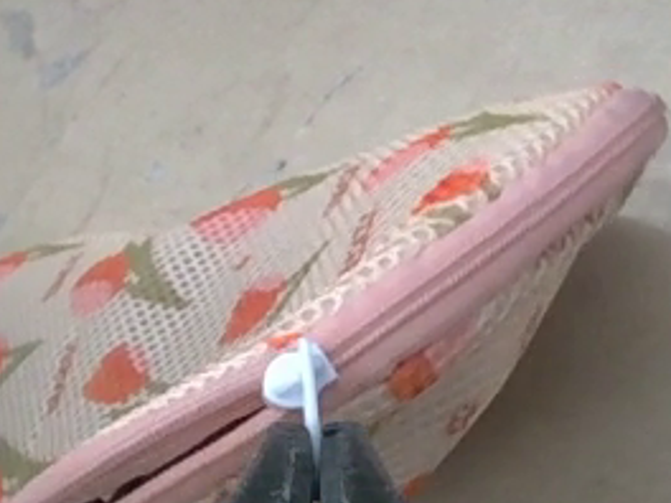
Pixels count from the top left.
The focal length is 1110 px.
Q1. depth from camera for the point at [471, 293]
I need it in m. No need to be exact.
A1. Roughly 0.17 m.

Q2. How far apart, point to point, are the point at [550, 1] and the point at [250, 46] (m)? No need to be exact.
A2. Roughly 0.11 m.

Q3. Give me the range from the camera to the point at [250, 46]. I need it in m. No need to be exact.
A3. Roughly 0.39 m.

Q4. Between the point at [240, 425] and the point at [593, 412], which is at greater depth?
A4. The point at [593, 412].

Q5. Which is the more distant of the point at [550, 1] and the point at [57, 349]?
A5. The point at [550, 1].

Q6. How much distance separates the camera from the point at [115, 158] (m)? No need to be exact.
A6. Roughly 0.41 m.

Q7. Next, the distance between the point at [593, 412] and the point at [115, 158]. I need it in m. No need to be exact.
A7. Roughly 0.21 m.

